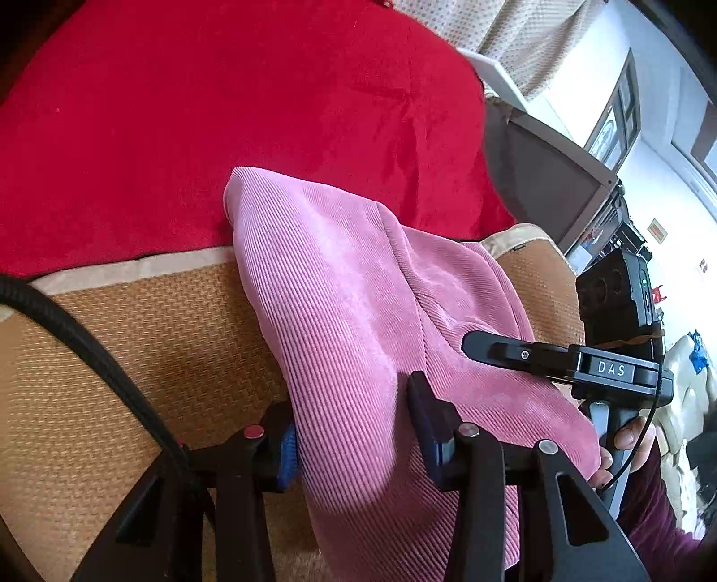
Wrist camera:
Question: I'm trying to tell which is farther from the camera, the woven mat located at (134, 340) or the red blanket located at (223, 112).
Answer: the red blanket

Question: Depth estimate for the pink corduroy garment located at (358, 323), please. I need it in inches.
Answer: about 4.9 in

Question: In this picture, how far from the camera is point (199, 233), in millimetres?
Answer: about 283 mm

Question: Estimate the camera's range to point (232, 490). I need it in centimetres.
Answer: about 5.3 cm

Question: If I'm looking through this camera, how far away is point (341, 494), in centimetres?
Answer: about 8.5 cm

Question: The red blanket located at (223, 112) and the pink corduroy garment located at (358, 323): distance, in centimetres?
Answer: about 33.5 cm

